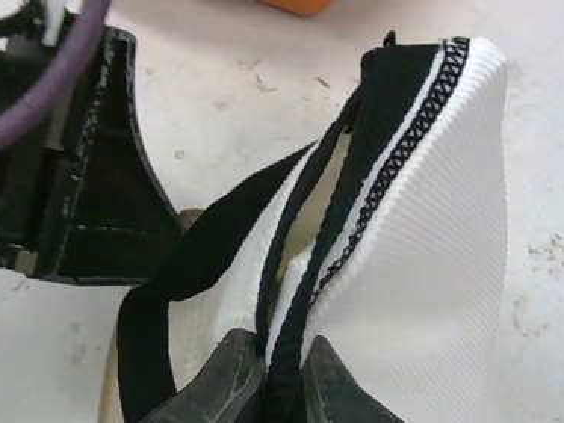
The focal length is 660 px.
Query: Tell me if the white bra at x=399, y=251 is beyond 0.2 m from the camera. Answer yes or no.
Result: No
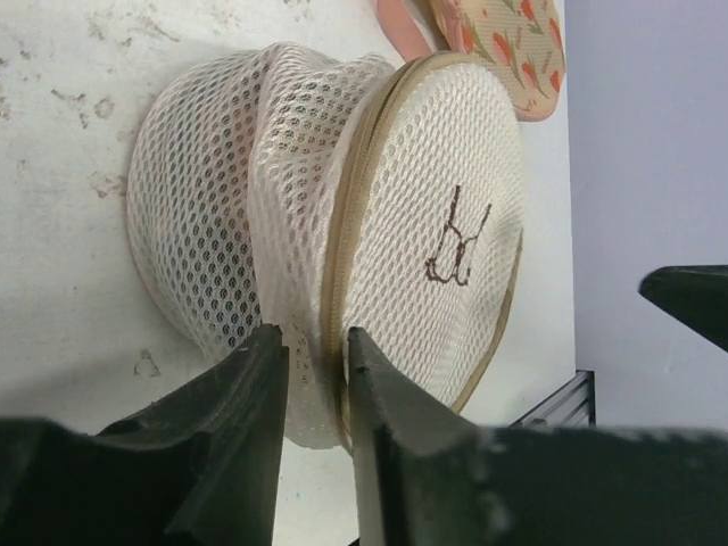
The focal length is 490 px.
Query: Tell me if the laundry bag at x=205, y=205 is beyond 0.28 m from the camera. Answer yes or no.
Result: No
